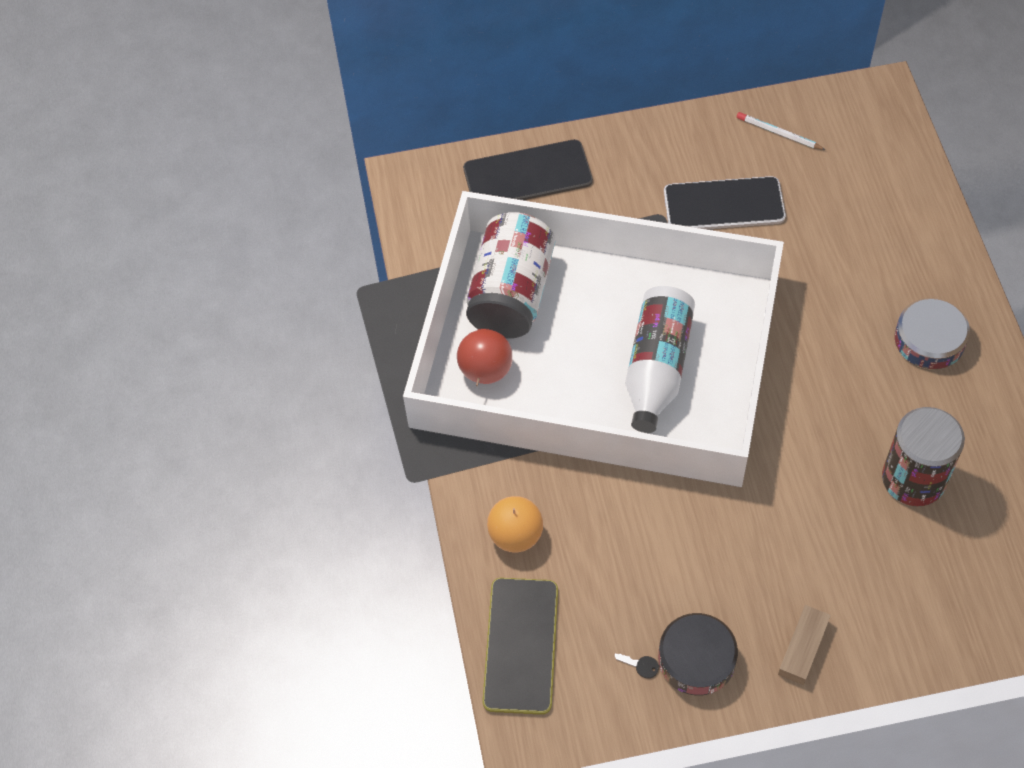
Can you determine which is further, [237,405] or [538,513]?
[237,405]

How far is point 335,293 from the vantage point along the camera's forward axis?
2.898 metres

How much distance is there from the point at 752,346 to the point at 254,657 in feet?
3.340

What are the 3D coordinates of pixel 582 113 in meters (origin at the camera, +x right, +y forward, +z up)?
(0.102, 2.359, 0.391)

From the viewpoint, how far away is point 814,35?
91.09 inches

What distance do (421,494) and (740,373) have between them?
86.1 centimetres

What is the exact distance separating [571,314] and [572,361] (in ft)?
0.223

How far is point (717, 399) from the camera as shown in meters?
1.953

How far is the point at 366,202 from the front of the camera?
2.436 metres

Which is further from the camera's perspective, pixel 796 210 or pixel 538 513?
pixel 796 210

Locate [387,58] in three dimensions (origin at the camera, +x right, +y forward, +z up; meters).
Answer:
(-0.166, 2.179, 0.435)

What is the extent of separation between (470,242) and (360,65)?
30.4 centimetres

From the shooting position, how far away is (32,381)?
2.827 metres

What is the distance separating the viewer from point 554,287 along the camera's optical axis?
6.698ft

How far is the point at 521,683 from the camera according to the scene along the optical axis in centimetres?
177.8

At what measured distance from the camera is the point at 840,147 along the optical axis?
214.1cm
